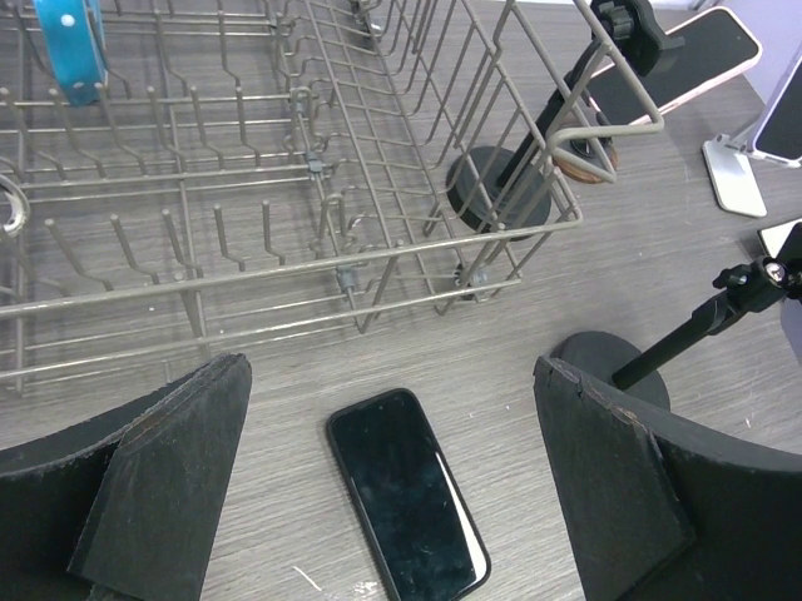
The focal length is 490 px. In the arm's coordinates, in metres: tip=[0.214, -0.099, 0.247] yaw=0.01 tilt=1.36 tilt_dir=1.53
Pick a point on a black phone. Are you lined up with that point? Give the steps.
Black phone: pixel (406, 496)
Where the gripper would land if lowered straight down: (318, 473)
Error right in the picture ≈ 0.064 m
Error up in the picture ≈ -0.016 m
Picture right, in the arm's axes = (cos(yaw), sin(yaw)) = (cos(0.01), sin(0.01)) = (1.000, 0.010)
Picture up, in the arm's axes = (-sin(yaw), cos(yaw)) = (-0.010, 1.000)
Move = error right × picture right + error up × picture up = 0.064 × (1.000, 0.010) + (-0.016) × (-0.010, 1.000) = (0.064, -0.015) m
New position = tip + move = (0.214, -0.099) + (0.064, -0.015) = (0.278, -0.114) m
Distance to move = √(0.064² + (-0.015)²) = 0.066 m
Lined up (within 0.02 m)? 0.066 ≥ 0.02, so no
